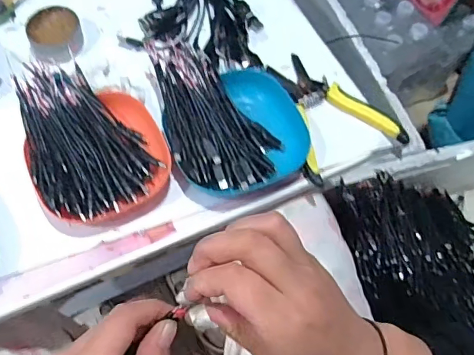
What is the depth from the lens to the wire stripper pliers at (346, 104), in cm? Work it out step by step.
Edge pixels: (268, 65), (317, 183)
Actual size across the view ~ 14.1 cm
Apparent size = sqrt((317 - 268)**2 + (183 - 65)**2) = 128 px
Focal length ~ 470 px
Distance from the camera = focal length * actual size / apparent size = 470 * 14.1 / 128 = 51.8 cm
